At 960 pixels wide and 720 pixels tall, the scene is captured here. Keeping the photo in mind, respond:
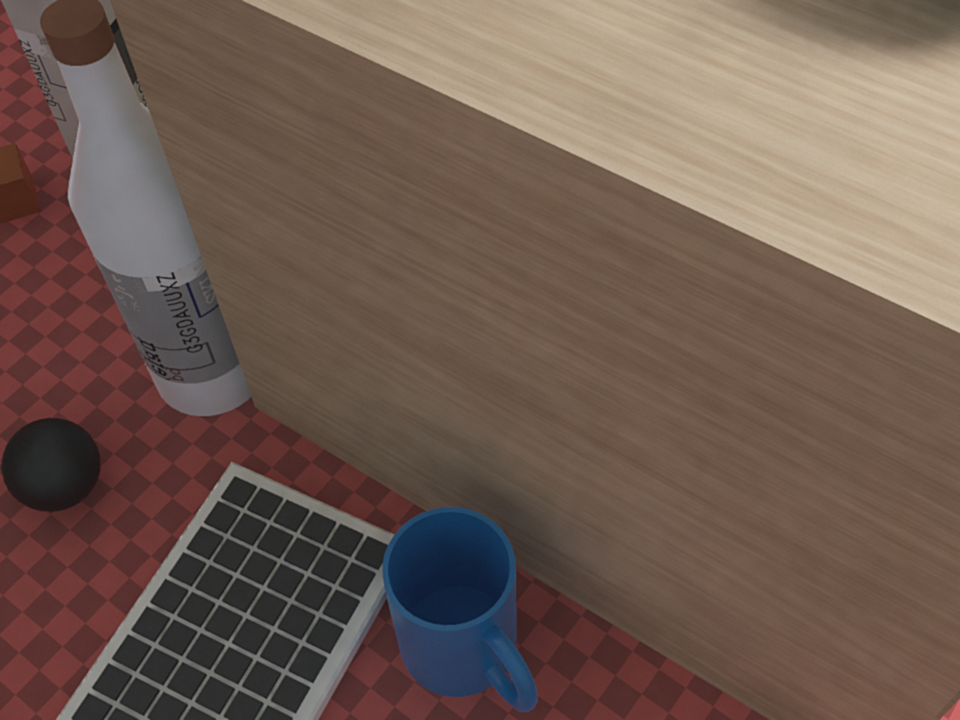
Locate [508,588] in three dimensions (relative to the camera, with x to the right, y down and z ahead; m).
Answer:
(0.014, 0.116, 0.608)

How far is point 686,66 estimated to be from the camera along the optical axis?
430 millimetres

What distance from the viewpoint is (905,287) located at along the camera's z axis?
1.222 ft

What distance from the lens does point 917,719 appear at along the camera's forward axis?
56.4 centimetres

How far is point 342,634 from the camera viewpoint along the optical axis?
0.691 m

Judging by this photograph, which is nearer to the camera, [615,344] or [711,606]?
[615,344]

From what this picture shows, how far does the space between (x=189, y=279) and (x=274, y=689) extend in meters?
0.236

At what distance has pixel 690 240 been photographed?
405mm

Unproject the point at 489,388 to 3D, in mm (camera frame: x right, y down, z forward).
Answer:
(5, 14, 574)

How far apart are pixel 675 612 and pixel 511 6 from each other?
339 millimetres

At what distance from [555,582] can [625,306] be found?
29.4 centimetres

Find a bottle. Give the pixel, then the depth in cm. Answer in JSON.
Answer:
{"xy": [140, 221], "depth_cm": 63.4}

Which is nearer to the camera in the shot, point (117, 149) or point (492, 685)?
point (117, 149)

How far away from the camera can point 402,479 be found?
732 millimetres

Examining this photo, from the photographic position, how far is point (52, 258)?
2.856 ft

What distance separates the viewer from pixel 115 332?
0.832m

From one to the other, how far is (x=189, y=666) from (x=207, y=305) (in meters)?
0.208
